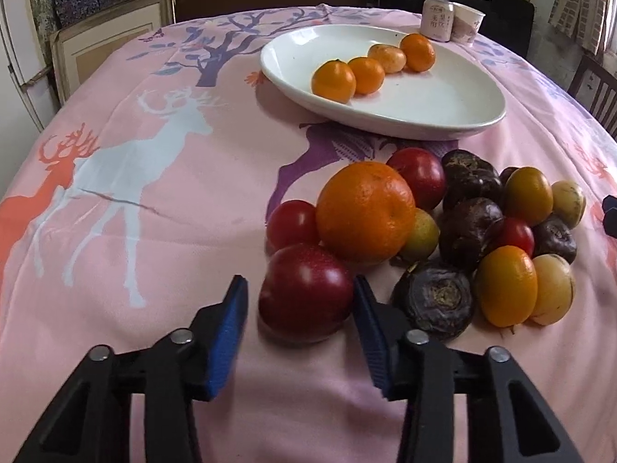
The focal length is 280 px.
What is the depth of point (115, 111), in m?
0.244
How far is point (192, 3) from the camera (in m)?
0.887
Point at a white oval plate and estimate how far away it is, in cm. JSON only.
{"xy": [441, 103], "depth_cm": 24.5}
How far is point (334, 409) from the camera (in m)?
0.096
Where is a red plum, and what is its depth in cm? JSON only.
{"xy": [306, 299], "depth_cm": 9.9}
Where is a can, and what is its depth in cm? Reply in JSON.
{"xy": [436, 19], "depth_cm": 40.2}
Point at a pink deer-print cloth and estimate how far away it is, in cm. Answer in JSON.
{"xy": [155, 205], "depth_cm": 16.7}
